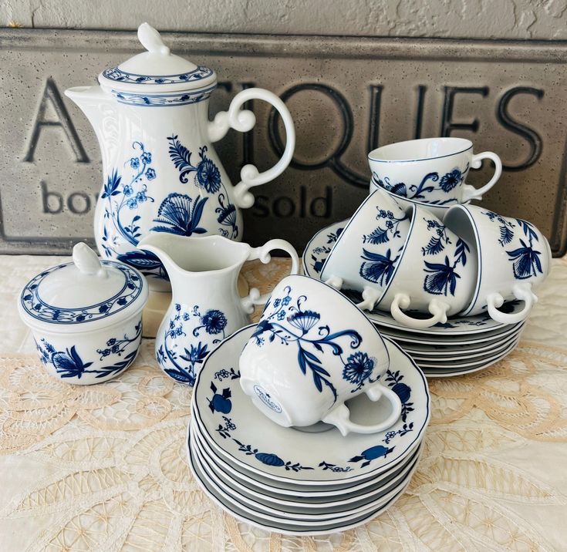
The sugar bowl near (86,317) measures 100 mm across.
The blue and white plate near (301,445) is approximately 148 mm in width.
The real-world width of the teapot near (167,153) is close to 209 mm.
